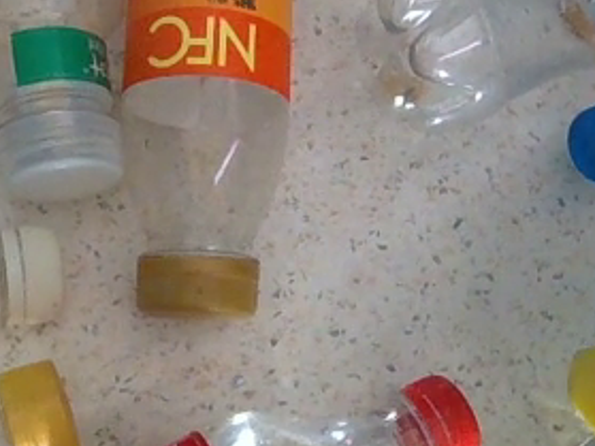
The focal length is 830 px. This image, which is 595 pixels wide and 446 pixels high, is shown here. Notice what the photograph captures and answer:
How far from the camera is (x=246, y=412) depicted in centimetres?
29.2

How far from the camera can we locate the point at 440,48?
0.950 ft

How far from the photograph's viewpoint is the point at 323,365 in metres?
0.305

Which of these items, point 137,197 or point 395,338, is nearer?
point 137,197

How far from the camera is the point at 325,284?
31.3cm

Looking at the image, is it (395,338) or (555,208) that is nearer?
(395,338)

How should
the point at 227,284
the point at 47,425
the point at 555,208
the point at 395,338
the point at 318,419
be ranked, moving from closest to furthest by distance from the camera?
the point at 47,425, the point at 227,284, the point at 318,419, the point at 395,338, the point at 555,208

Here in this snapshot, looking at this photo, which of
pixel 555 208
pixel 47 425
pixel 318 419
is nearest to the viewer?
pixel 47 425

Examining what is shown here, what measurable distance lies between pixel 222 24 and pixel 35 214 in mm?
97

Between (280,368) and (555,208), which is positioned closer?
(280,368)

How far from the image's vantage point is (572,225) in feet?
1.131

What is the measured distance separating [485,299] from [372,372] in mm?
55

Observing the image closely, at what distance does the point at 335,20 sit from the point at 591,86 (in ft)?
0.385

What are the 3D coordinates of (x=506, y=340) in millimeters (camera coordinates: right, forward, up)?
(81, 325, -46)

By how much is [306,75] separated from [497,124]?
84 millimetres

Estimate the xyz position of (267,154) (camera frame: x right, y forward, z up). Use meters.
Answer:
(-0.010, 0.281, 0.023)

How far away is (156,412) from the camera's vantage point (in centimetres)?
28.7

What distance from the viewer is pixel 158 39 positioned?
266 millimetres

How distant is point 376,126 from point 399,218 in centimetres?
3.9

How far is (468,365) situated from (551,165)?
0.309 ft

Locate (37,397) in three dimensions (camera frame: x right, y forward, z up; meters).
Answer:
(-0.074, 0.235, -0.050)

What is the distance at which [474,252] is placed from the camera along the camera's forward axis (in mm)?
331

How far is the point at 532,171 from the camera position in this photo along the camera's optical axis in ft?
1.137
